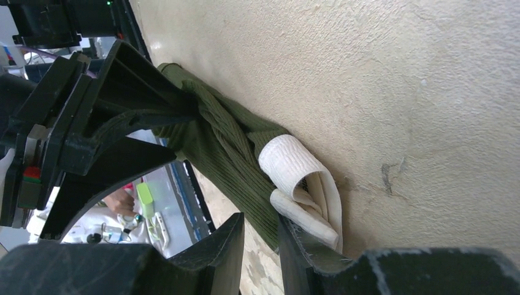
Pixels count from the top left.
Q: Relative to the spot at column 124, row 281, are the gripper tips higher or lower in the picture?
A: Higher.
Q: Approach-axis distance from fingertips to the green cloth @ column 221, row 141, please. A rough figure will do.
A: 5 cm.
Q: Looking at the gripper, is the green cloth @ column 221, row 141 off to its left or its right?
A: Left.
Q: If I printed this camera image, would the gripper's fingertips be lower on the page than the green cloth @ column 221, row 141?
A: Yes.
